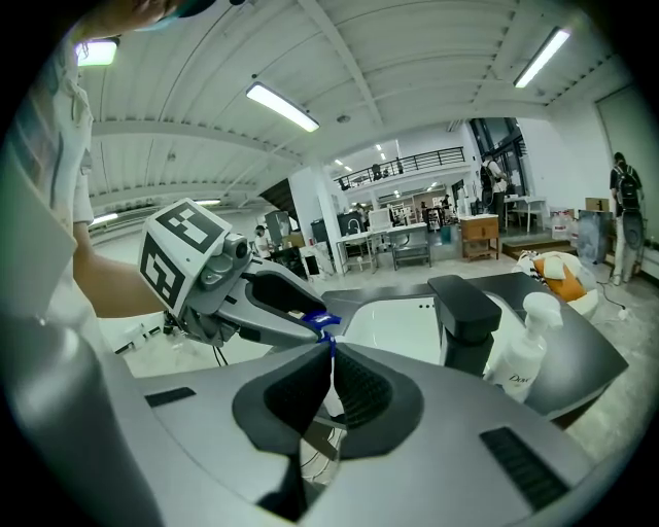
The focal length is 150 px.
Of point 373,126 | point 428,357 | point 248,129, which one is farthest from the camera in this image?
point 373,126

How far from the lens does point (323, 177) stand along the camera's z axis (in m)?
3.105

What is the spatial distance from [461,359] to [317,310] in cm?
16.5

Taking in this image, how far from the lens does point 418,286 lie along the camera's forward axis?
1.796 ft

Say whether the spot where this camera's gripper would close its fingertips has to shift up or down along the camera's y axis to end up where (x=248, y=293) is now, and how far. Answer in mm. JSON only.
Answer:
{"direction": "up", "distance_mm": 25}

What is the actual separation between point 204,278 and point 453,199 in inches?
246.49

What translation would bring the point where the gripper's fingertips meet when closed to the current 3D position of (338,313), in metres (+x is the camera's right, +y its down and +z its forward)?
(0.027, 0.111, 0.412)

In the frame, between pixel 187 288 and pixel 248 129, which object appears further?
pixel 248 129

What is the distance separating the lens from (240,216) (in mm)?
4231

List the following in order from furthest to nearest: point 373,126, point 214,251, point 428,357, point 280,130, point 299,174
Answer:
point 299,174 > point 373,126 > point 280,130 > point 428,357 > point 214,251

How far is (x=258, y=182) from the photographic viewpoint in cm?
372.2

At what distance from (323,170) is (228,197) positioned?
8.681 ft

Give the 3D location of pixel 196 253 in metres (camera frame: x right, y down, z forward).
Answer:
(-0.112, -0.010, 0.104)

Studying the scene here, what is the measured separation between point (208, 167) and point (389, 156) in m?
4.750

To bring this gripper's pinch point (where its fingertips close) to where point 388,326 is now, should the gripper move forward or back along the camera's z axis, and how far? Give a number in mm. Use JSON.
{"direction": "forward", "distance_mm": 357}

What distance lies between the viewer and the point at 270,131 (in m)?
2.024

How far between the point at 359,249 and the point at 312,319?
3.331m

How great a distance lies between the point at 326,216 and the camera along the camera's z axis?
3.313 metres

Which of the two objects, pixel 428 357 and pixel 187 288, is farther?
pixel 428 357

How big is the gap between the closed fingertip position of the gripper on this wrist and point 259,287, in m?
0.109

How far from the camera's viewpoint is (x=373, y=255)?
10.921 feet

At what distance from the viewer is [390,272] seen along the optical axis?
9.381ft

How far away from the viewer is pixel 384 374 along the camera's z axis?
6.1 cm

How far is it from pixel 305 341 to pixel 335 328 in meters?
0.334

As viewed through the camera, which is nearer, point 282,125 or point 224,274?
point 224,274

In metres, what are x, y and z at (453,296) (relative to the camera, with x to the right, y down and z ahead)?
(0.121, 0.032, 0.132)

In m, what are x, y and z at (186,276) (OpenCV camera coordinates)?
(-0.108, 0.008, 0.090)
